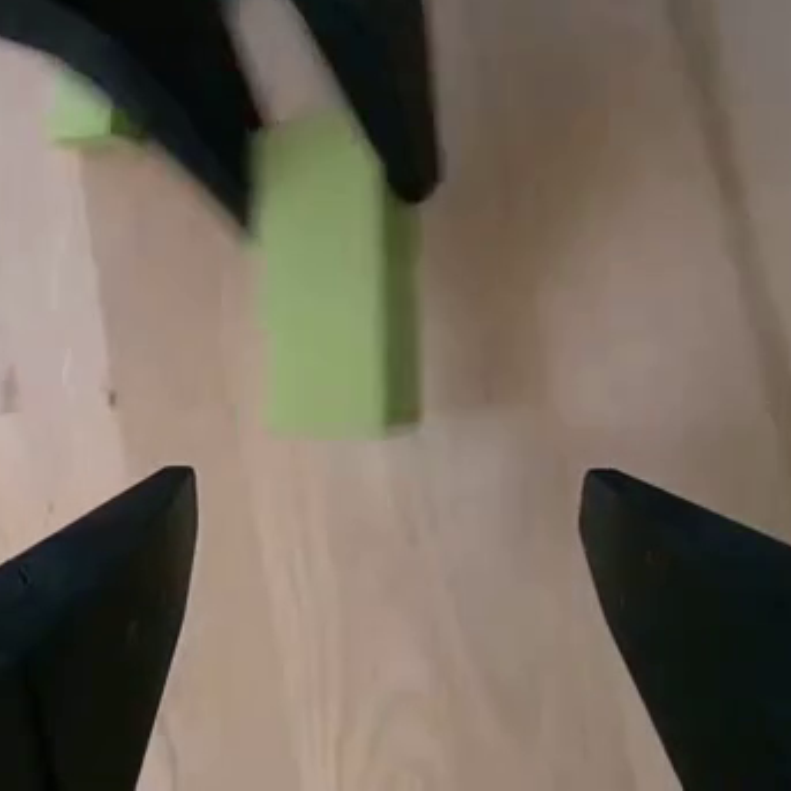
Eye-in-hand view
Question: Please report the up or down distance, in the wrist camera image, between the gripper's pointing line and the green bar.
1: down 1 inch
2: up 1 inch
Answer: 2

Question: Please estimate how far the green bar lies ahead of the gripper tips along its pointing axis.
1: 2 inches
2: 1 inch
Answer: 1

